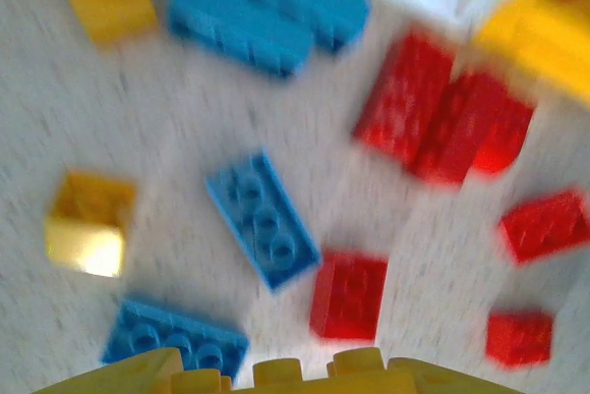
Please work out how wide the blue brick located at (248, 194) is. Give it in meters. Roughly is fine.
0.03m.

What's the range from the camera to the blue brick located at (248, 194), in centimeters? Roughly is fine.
19cm.

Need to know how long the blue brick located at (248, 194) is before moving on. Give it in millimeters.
62mm.

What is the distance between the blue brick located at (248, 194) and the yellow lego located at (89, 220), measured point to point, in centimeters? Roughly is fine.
7cm.

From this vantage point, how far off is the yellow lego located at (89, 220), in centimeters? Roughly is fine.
17cm.

